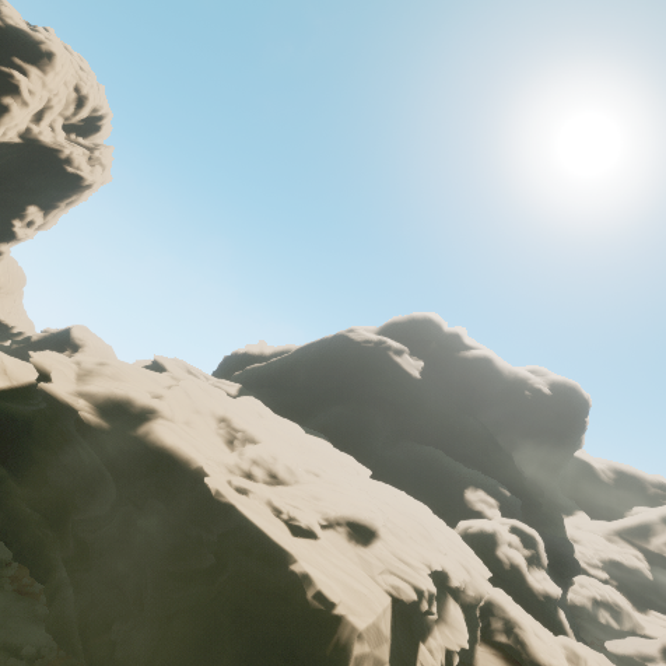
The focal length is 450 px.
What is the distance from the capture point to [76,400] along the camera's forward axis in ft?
70.6

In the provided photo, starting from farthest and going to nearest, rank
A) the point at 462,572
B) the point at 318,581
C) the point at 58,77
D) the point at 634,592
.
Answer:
the point at 634,592 > the point at 58,77 > the point at 462,572 > the point at 318,581

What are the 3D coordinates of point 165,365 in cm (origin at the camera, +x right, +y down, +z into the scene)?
(-2267, 459, 5999)

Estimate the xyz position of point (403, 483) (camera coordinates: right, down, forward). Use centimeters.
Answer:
(735, 1585, 4675)

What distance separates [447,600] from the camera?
73.7 ft

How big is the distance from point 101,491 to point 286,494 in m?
8.75

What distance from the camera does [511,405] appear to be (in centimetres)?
6354

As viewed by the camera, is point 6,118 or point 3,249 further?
point 3,249

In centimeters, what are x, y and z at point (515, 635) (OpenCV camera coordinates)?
(1059, 1767, 2597)

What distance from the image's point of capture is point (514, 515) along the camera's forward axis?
4557 centimetres

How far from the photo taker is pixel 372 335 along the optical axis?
64899 millimetres

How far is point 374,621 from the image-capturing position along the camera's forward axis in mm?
16302

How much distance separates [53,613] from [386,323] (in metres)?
58.5

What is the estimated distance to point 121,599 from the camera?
57.7ft

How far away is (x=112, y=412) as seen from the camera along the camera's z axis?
878 inches

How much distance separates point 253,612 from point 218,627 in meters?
1.23

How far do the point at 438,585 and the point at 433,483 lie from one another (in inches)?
1011

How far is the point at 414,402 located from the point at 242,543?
43.3m

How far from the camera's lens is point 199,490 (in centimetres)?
1936

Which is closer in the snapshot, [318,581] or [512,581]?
[318,581]

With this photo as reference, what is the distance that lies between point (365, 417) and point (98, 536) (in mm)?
35997

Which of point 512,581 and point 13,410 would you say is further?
point 512,581

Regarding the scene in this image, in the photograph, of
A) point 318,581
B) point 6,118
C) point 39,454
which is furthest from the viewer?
point 6,118
